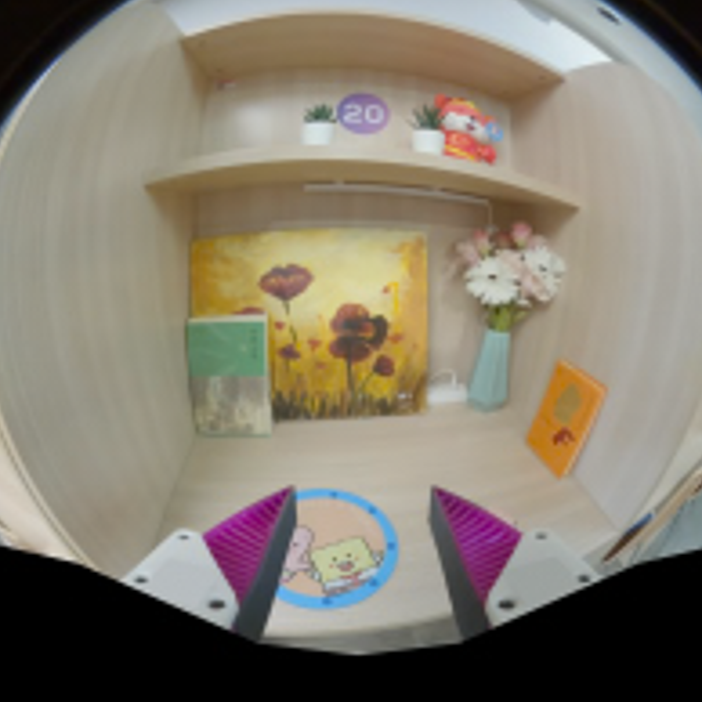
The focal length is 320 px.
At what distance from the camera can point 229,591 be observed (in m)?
0.064

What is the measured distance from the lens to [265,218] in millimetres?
618

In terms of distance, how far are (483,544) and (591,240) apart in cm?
57.5

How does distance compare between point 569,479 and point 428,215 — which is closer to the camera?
point 569,479

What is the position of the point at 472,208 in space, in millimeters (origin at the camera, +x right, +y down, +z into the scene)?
(283, -342, 656)

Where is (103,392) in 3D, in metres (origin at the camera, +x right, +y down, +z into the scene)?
(-0.299, 0.045, 0.289)

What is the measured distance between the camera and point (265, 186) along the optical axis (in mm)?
592

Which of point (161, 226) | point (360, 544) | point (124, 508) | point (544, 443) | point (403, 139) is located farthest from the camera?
point (403, 139)

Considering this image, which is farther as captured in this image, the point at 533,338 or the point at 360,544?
the point at 533,338

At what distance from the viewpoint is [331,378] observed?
0.657m

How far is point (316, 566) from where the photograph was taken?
347mm

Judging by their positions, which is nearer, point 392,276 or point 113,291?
point 113,291

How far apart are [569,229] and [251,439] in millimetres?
767

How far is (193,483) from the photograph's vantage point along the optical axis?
479 millimetres

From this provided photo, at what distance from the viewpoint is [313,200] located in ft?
2.026

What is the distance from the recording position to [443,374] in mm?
774

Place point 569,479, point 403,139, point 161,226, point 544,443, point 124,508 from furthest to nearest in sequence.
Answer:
1. point 403,139
2. point 544,443
3. point 569,479
4. point 161,226
5. point 124,508

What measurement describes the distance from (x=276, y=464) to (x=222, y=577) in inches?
19.70

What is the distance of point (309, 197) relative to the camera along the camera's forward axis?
614mm

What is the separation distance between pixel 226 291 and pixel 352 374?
1.038 feet

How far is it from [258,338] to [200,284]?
18.0cm

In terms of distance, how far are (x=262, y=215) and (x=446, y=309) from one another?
475mm

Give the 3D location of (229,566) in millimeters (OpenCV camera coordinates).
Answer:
(-40, 68, 78)
